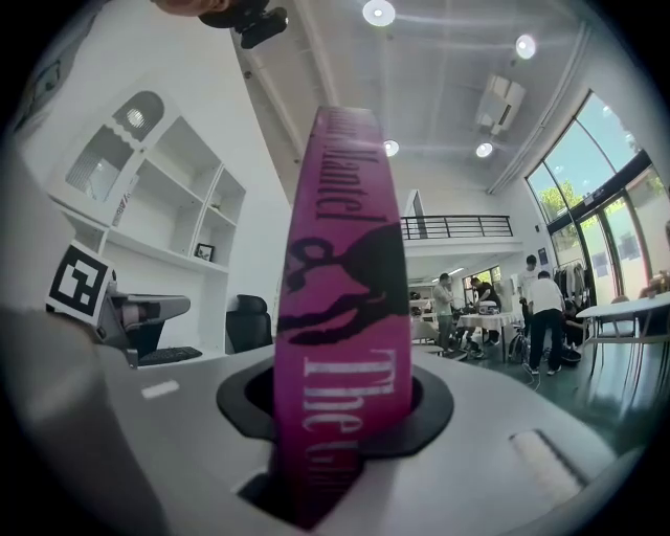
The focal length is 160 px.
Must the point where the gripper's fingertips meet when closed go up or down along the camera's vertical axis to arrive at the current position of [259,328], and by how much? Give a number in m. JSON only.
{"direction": "down", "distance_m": 0.536}

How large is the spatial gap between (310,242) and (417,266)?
4.93 m

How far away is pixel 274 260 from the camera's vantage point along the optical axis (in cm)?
180.8

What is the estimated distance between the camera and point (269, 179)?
5.594 feet

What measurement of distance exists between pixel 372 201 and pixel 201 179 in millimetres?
1218

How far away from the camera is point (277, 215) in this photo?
6.252 feet

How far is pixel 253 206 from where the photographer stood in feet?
4.73

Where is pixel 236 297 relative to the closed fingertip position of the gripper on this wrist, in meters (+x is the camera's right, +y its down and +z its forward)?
(-0.839, 0.235, 1.071)

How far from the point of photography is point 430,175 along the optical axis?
3979 mm

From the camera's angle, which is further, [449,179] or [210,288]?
[449,179]

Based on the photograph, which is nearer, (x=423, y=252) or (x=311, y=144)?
(x=311, y=144)

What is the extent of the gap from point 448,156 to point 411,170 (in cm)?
111.2

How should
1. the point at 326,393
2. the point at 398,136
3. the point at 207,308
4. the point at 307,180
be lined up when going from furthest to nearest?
the point at 398,136, the point at 207,308, the point at 307,180, the point at 326,393

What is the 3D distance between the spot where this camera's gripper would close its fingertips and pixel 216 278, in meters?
1.10

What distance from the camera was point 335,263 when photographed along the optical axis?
0.205 feet

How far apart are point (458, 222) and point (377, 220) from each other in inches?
201.17

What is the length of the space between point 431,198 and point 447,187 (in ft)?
2.45

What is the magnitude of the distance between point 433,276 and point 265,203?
563.7 cm

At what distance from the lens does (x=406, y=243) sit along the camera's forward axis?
12.632ft

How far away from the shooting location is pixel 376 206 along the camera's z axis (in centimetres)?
7.2

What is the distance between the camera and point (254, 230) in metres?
1.46

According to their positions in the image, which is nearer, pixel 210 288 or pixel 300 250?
pixel 300 250

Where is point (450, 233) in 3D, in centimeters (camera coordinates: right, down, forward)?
(312.7, -81.5, 379.5)

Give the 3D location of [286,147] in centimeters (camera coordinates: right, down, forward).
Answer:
(-149.7, -341.9, 391.9)

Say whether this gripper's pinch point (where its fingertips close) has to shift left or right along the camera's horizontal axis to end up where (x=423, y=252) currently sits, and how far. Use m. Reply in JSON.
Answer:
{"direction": "right", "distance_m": 2.178}

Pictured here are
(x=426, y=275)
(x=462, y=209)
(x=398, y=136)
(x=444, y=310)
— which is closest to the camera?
(x=444, y=310)

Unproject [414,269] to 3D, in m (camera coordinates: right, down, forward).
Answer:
(2.389, 0.191, 4.652)
